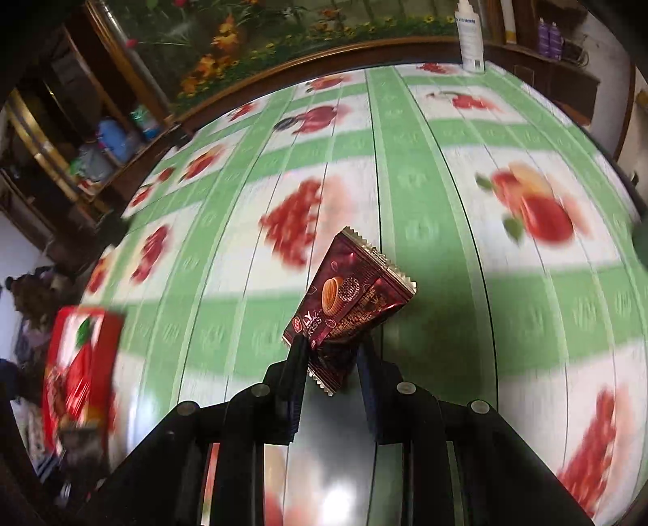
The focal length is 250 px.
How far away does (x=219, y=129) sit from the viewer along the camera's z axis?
1.390 ft

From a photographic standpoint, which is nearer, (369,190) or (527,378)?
(527,378)

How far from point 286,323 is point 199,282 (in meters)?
0.10

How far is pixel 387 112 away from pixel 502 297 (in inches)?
9.95

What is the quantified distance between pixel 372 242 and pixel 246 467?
5.65 inches

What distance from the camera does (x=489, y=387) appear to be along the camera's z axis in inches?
3.85

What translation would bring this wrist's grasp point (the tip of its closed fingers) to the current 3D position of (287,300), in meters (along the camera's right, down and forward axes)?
(-0.029, -0.022, 0.029)

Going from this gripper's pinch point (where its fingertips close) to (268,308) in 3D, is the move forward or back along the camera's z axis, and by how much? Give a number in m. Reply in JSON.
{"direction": "forward", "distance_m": 0.031}

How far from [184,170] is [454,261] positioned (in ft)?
1.45

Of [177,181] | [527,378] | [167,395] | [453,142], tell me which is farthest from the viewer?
[177,181]

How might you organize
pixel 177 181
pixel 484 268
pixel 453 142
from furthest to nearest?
pixel 177 181, pixel 453 142, pixel 484 268

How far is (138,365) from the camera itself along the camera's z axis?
0.17 metres

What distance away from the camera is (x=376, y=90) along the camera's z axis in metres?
0.30

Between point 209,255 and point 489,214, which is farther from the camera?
point 209,255

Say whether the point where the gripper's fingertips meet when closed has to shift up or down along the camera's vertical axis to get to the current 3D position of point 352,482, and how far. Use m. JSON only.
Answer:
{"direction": "down", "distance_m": 0.066}

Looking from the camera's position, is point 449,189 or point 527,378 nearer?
point 527,378

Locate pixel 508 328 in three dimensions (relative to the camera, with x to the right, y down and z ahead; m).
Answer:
(0.095, 0.027, 0.107)

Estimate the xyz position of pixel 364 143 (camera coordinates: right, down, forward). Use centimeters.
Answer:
(3.4, -13.7, 22.4)

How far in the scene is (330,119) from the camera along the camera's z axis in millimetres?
277

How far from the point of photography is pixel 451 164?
17.6 centimetres

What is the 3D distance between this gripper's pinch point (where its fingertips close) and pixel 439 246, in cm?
8.9

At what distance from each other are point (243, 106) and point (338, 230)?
511 mm

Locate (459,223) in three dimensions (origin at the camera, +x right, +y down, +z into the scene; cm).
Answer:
(8.6, -3.7, 14.8)

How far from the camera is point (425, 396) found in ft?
0.23

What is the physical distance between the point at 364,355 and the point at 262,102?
0.55 meters

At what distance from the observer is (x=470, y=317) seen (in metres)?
0.12

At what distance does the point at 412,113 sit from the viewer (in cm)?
23.6
